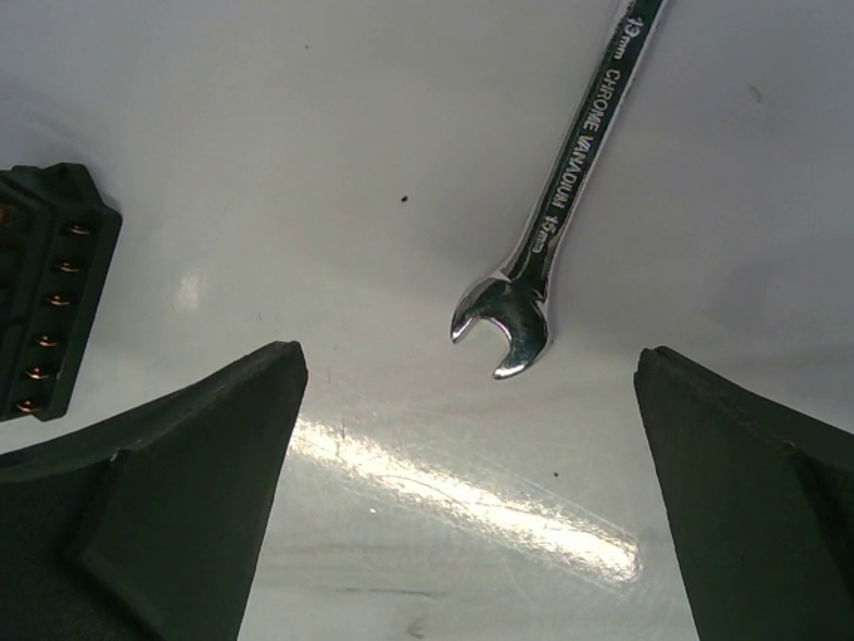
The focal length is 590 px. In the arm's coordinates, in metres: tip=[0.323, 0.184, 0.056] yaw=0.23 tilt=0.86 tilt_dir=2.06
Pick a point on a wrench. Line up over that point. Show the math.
Wrench: pixel (508, 298)
Spot straight below the gripper: (501, 336)
Gap right in the image ≈ 0.003 m
Gap up in the image ≈ 0.012 m
Image right, in the arm's axes = (cos(yaw), sin(yaw)) = (cos(0.23), sin(0.23)) = (0.974, 0.228)
Image up, in the arm's axes = (-sin(yaw), cos(yaw)) = (-0.228, 0.974)
Move = gap right × image right + gap up × image up = 0.003 × (0.974, 0.228) + 0.012 × (-0.228, 0.974) = (0.000, 0.012) m
Target = tip + move = (0.323, 0.184) + (0.000, 0.012) = (0.323, 0.196) m
Length of the move = √(0.000² + 0.012²) = 0.012 m
Lined up already (within 0.02 m)? 0.012 < 0.02, so yes
